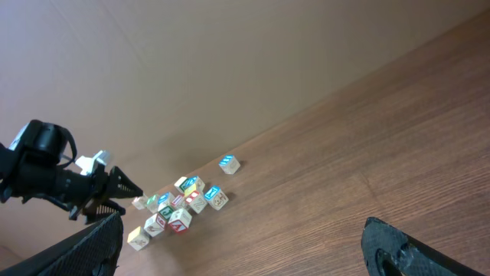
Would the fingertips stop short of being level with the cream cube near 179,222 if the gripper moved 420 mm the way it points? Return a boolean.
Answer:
false
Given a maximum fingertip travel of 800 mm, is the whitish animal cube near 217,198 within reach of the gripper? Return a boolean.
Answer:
true
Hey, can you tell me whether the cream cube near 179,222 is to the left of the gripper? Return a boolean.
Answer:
true
